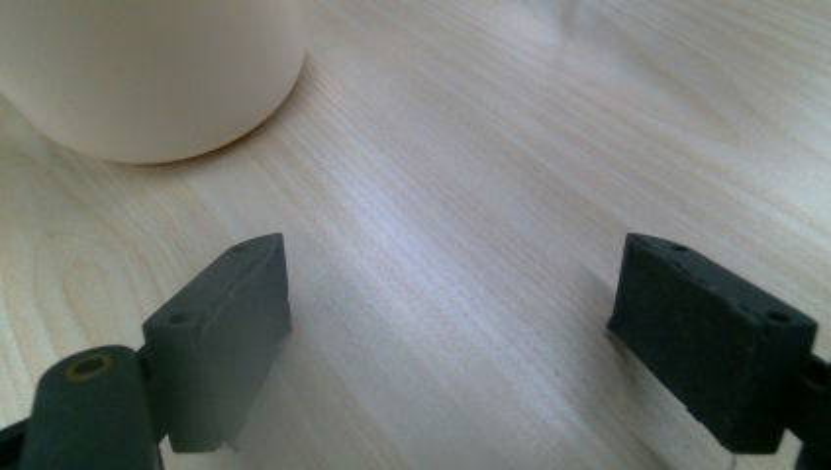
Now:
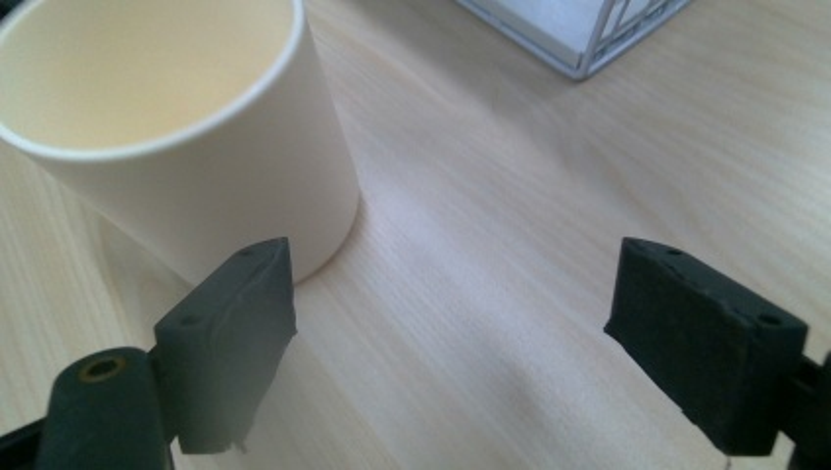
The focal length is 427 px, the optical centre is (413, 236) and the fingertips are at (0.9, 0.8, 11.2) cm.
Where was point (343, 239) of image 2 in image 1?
[280, 104]
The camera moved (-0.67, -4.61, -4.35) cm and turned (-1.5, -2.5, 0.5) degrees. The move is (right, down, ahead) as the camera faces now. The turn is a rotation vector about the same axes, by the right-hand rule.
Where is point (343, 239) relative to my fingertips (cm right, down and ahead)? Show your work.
Match in image 1: (280, 104)
Lens distortion: small
Corrected for the turn = (280, 104) rotated by (1.5, 2.5, -0.5) degrees = (298, 94)
Parallax in y = 94 - 239 = -145 px
Pixels from centre = 94 - 236 = -142 px
Depth = (focal length * move down - pixels from centre * move ahead) / parallax = (427 * (-4.61) - (-142) * (-4.35)) / (-145) = (-1968.47 - 617.7) / (-145) = -2586.17 / (-145) = 17.8 cm
Right of the camera = (x - centre x) * depth / focal length = (343 - 413) * 17.8 / 427 = -2.9 cm
Down from the camera = (y - centre y) * depth / focal length = (239 - 236) * 17.8 / 427 = 0.1 cm
Offset = (right, down, depth) - fingertips = (-2.9, 0.1, 17.8) - (0.9, 0.8, 11.2) = (-3.8, -0.7, 6.6) cm
Between the fingers? no
